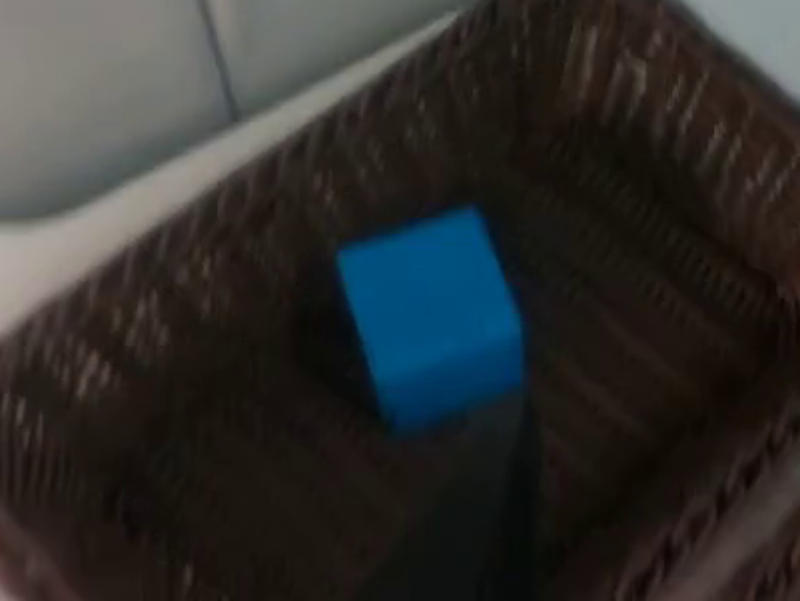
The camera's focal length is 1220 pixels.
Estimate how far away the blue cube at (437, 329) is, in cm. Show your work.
True size ≈ 6.7 cm
Edges: (405, 227), (464, 410)
Size in the image = sqrt((464 - 405)^2 + (410 - 227)^2) = 192 px
Distance = focal length * true size / size in the image = 1220 * 6.7 / 192 = 42.6 cm
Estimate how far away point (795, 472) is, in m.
0.383
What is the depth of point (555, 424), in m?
0.429
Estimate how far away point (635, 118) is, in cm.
47.5
